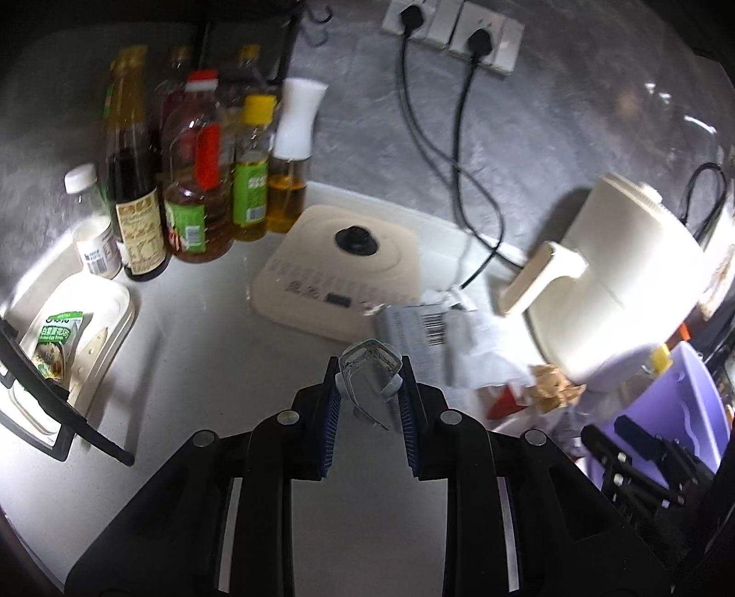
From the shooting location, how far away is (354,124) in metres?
0.339

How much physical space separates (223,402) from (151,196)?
208 millimetres

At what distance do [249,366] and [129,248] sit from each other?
7.12 inches

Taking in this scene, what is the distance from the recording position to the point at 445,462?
63 mm

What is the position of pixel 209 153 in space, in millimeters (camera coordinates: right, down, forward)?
(-152, -137, 218)

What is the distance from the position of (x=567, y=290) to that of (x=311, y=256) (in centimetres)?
32.1

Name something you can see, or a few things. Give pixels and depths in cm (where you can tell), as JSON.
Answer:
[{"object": "squashed grey carton", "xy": [370, 372]}, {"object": "sauce bottles", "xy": [201, 169], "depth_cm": 22.7}, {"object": "cream induction cooker", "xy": [340, 271], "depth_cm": 30.3}]

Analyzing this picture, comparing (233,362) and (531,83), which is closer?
(233,362)

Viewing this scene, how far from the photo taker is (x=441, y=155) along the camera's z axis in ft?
1.157

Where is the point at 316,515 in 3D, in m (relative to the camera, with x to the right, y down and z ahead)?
(-0.035, 0.153, 0.150)

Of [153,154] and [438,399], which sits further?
[153,154]

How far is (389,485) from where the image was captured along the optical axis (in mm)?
179

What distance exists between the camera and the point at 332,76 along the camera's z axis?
11.60 inches

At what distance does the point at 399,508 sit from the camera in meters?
0.166

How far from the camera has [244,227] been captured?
1.079ft

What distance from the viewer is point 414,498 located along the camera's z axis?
0.174m

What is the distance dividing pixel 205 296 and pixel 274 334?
0.090 m
